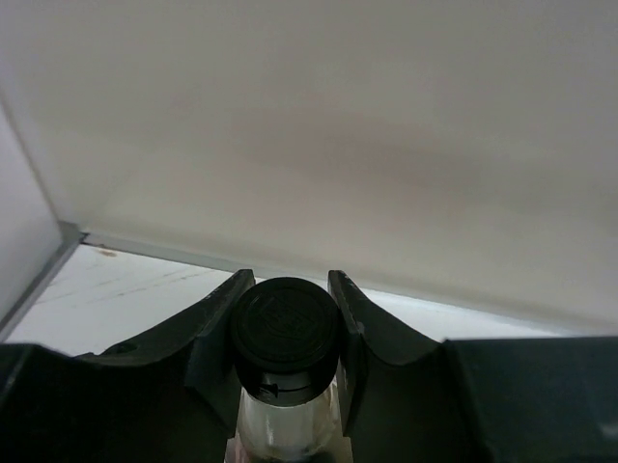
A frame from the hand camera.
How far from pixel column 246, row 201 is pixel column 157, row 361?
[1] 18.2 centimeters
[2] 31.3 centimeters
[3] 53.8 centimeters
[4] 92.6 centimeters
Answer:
[3]
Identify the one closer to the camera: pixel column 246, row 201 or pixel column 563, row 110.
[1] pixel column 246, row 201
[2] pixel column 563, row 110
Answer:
[2]
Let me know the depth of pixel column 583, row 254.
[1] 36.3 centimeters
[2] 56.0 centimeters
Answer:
[2]
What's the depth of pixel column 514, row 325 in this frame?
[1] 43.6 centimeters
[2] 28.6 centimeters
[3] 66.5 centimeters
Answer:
[3]
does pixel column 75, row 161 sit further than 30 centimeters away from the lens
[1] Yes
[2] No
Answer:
[1]
